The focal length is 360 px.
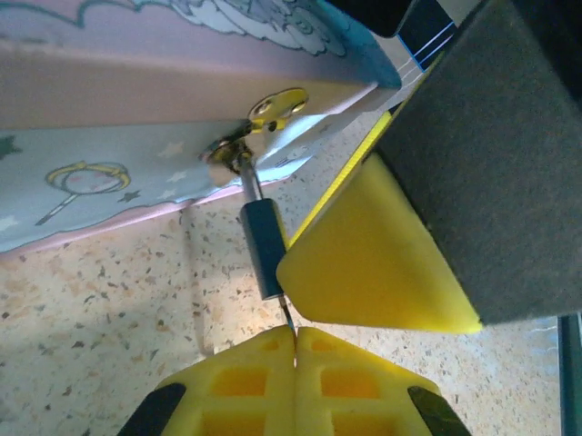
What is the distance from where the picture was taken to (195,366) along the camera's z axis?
0.07 m

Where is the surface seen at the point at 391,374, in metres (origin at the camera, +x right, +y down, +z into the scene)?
(0.019, 0.030, 0.068)

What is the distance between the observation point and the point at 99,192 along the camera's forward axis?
0.285ft

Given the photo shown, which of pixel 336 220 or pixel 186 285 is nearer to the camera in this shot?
pixel 336 220

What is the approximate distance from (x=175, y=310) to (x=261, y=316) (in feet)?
0.11

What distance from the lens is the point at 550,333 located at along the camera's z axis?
36.2 cm

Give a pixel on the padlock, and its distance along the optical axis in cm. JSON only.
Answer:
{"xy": [263, 246], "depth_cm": 9.5}

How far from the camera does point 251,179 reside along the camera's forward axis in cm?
10.1

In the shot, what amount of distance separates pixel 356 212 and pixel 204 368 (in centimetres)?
4.3

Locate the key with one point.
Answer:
(287, 316)

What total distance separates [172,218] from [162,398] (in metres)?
0.08

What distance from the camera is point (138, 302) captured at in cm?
10.9

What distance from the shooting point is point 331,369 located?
71 mm

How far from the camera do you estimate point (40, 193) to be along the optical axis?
2.88 inches

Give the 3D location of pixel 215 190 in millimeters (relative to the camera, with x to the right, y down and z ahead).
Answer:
(-29, -10, 137)

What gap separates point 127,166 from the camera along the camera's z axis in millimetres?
81

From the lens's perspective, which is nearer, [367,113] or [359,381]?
[359,381]

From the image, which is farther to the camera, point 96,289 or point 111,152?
point 96,289

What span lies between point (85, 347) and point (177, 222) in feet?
0.17

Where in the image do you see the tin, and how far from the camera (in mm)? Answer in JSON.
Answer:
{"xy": [92, 181], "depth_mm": 80}
